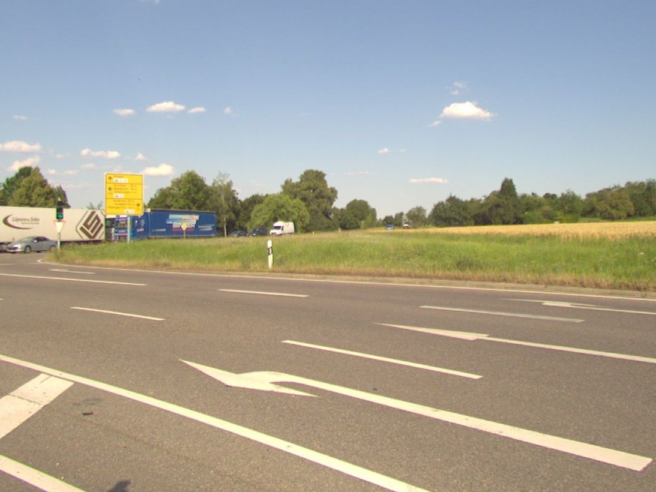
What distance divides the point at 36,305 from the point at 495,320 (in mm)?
9476

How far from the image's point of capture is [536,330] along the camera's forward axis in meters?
8.31

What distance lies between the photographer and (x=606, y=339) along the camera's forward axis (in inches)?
294

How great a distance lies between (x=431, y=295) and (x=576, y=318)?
428 cm

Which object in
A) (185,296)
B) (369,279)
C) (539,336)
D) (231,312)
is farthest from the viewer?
(369,279)

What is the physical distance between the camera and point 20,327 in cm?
968

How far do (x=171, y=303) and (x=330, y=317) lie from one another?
413 centimetres

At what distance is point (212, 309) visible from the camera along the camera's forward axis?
37.9 ft

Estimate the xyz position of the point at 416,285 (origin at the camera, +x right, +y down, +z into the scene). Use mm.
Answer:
(2232, 983, 15178)

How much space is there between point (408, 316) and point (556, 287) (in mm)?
4576

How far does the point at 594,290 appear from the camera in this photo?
12248mm

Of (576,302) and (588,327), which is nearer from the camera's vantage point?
(588,327)

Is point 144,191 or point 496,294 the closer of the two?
point 496,294

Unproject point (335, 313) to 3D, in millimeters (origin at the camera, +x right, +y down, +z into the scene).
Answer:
(125, 1151, 10592)

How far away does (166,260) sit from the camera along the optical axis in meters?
25.9

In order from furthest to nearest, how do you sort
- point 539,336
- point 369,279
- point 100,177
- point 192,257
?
point 100,177, point 192,257, point 369,279, point 539,336

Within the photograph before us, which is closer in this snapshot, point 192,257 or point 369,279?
point 369,279

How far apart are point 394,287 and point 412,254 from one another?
468cm

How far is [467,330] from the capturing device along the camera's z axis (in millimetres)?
8465

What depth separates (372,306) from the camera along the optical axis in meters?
11.4

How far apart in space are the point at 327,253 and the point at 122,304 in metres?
10.8

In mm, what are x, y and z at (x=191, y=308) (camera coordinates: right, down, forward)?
(-2661, 1179, 11713)

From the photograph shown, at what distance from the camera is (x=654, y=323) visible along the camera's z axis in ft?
28.2
